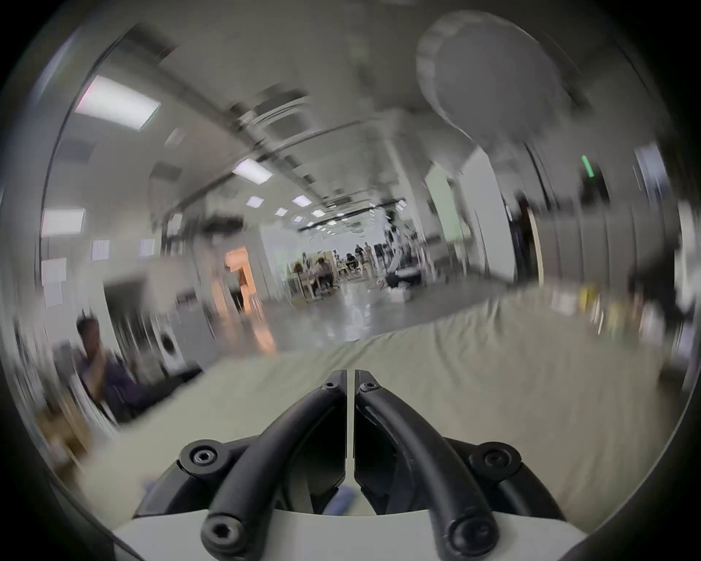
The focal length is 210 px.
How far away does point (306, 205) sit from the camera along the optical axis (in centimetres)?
533.8

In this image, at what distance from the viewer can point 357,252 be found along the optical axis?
18.022 ft

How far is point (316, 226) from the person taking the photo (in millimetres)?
5457

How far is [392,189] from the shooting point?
18.034ft
